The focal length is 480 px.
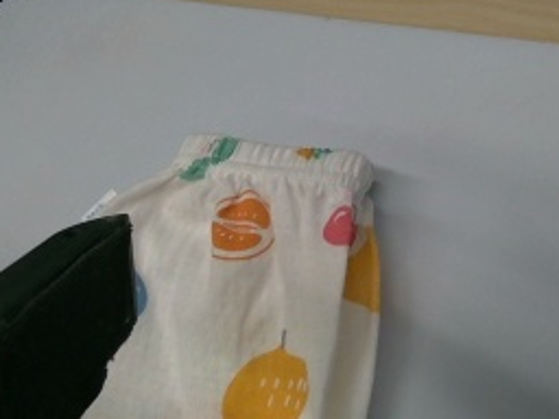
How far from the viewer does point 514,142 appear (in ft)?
0.582

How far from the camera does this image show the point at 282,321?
0.518ft

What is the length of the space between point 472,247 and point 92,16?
37.3cm

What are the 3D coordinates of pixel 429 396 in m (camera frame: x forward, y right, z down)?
(0.141, 0.045, 0.056)

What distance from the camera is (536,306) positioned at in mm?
142

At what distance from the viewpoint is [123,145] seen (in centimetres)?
27.6

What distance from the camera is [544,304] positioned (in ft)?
0.463

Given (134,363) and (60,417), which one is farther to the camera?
(134,363)

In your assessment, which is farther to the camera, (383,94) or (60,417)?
(383,94)

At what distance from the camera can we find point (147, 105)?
29.2 cm

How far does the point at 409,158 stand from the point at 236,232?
7.8 cm

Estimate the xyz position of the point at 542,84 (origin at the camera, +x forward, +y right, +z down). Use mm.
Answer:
(188, 110, -52)

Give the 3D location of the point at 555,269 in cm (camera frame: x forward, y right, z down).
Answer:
(14.6, 8.9, 1.9)

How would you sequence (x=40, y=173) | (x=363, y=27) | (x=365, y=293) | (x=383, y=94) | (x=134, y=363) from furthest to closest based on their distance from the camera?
1. (x=40, y=173)
2. (x=363, y=27)
3. (x=383, y=94)
4. (x=134, y=363)
5. (x=365, y=293)

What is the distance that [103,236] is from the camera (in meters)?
0.077

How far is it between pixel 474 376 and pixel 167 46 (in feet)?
0.921

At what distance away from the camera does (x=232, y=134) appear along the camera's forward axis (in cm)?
24.6

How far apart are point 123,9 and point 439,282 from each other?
0.346m

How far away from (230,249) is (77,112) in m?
0.206

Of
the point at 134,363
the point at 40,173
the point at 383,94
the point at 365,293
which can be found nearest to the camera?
the point at 365,293

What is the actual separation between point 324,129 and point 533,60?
98 mm

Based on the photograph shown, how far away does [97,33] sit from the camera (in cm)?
37.9

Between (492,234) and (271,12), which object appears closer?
(492,234)
